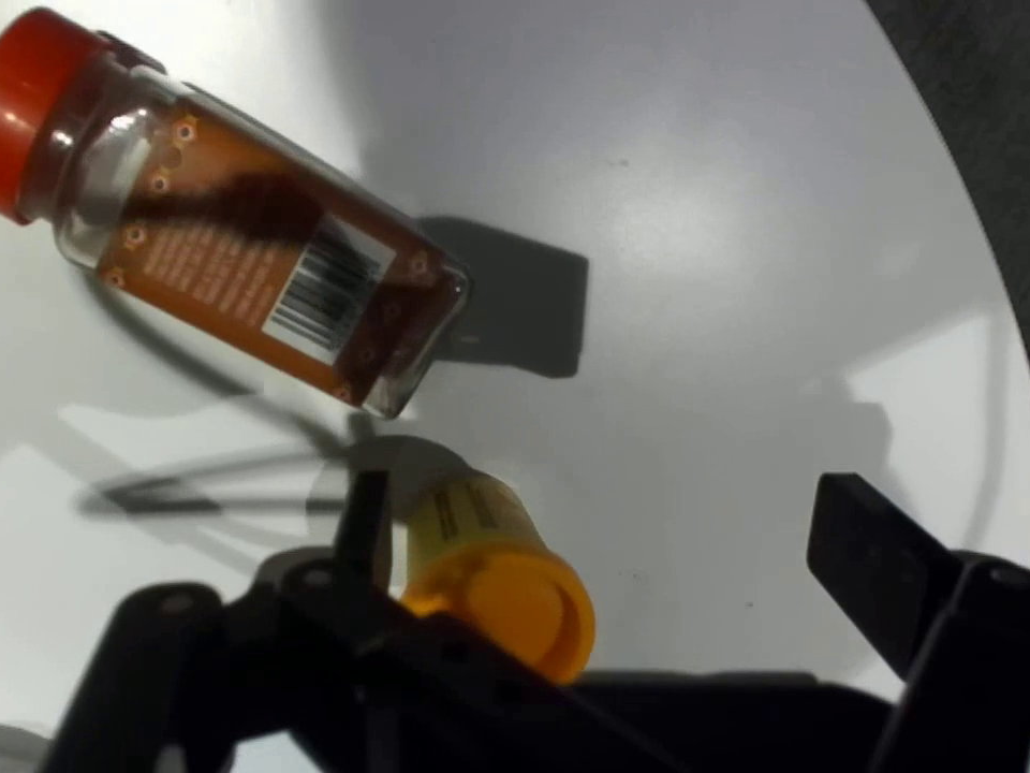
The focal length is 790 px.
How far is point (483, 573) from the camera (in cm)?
19.2
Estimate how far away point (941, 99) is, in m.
0.800
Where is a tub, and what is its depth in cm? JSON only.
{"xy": [518, 608], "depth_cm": 19.7}
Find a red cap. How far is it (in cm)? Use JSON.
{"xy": [24, 115], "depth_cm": 15.5}
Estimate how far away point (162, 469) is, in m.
0.230
